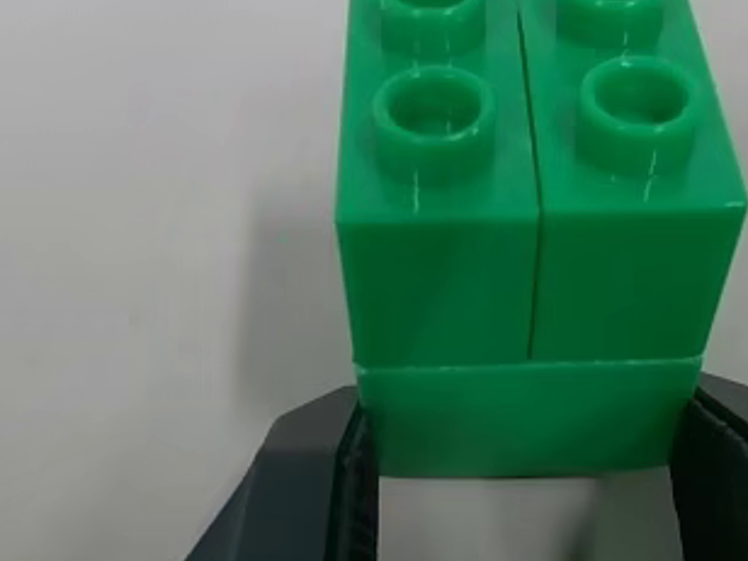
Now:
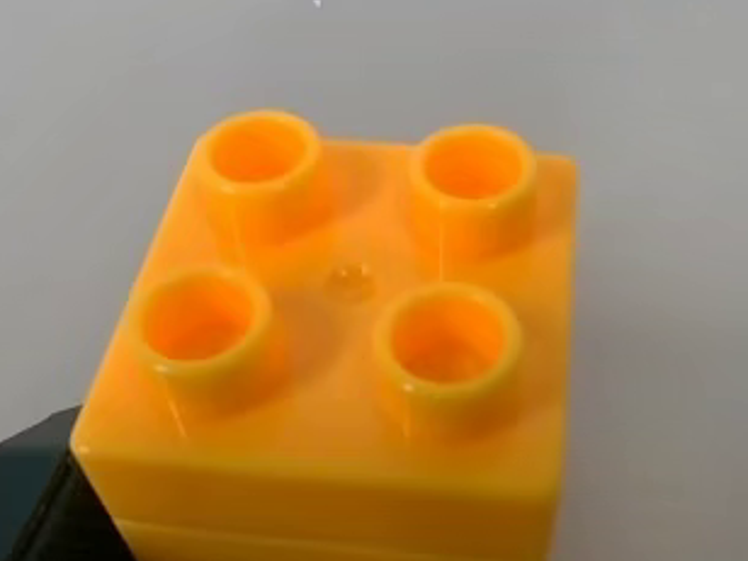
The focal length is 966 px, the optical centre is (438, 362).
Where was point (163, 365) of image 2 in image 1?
moved
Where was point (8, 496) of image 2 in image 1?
on the gripper
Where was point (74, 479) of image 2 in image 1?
on the gripper
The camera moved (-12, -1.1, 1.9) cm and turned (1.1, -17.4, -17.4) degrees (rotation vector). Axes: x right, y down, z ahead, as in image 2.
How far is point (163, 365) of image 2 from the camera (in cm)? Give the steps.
Same point in image 1: it moved, so can't triangulate
Depth ≈ 6.1 cm
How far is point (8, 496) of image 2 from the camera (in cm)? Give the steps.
Same point in image 1: it moves with the camera, so can't triangulate
Depth ≈ 7.0 cm
